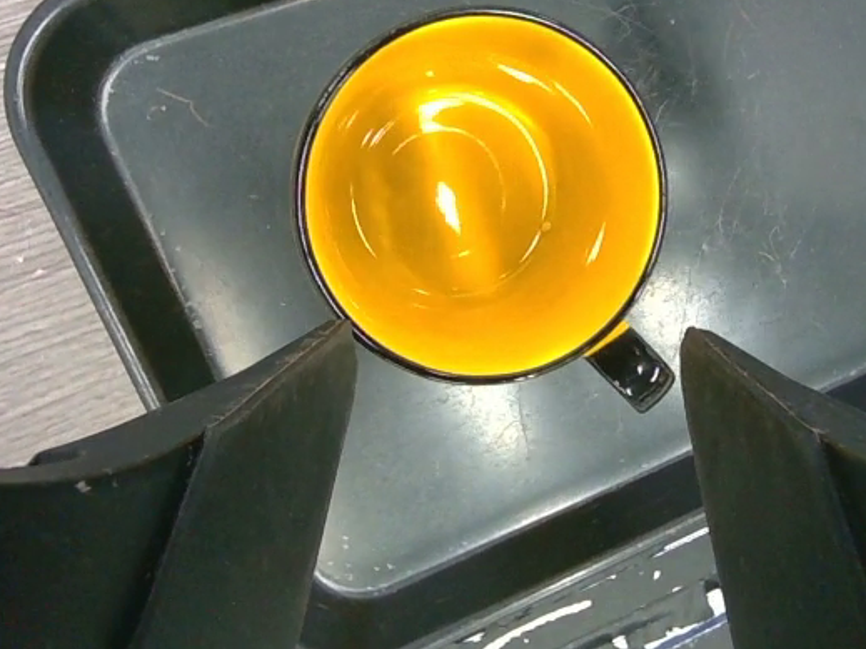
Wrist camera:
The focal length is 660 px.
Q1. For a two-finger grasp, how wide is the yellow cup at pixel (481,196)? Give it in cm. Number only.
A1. 8.5

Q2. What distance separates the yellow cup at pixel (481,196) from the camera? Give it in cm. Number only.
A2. 20.6

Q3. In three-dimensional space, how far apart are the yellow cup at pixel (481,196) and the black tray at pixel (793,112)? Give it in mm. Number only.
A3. 137

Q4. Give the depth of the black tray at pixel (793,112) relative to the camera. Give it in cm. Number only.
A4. 25.9

